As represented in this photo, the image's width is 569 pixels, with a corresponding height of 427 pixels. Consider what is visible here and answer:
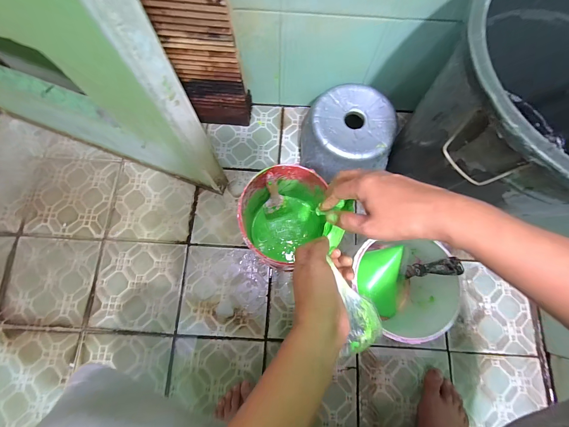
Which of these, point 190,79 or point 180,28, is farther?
point 190,79

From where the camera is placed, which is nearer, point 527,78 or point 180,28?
point 180,28

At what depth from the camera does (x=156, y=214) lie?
64.0cm

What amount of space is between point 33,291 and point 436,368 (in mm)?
921

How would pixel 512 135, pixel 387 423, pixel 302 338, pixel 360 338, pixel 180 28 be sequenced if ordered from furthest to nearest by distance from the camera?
pixel 387 423
pixel 180 28
pixel 360 338
pixel 512 135
pixel 302 338

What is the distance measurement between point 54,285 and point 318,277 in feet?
2.197

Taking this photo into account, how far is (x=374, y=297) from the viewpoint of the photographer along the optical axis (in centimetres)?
51.0

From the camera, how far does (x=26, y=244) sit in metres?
0.620

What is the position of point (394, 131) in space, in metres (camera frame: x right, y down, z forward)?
(0.238, -0.177, 0.554)

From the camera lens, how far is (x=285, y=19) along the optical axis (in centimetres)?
48.7

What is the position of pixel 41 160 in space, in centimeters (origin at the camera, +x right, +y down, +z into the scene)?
(-63.9, -14.0, 67.3)

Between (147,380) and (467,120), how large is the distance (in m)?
0.764

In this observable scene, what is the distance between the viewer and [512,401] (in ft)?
1.769

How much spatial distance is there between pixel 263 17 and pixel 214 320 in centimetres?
63.3

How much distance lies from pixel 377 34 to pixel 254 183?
1.285ft

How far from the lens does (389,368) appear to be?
1.824ft

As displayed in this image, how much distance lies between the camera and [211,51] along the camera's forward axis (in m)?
0.484

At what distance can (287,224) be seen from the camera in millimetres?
614

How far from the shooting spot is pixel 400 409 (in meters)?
0.537

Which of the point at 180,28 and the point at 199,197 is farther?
the point at 199,197

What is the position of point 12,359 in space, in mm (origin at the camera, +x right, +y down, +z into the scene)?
(-611, 328, 576)

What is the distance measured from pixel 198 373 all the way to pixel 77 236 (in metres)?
0.437

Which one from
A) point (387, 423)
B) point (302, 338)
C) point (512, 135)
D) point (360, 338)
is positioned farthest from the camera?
point (387, 423)
